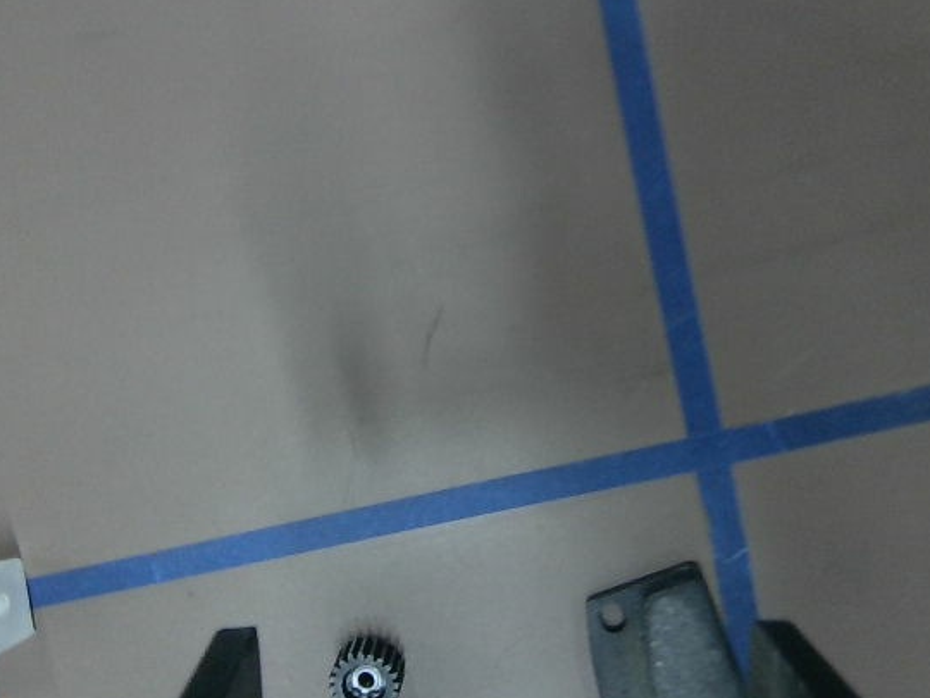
- lateral gap from the jaws to the small black bearing gear: Left by 0.03 m.
- fingers to the small black bearing gear forward along the tool axis: 0.07 m.
- the small black bearing gear vert. offset from the gripper axis, wrist cam: Down by 0.05 m.
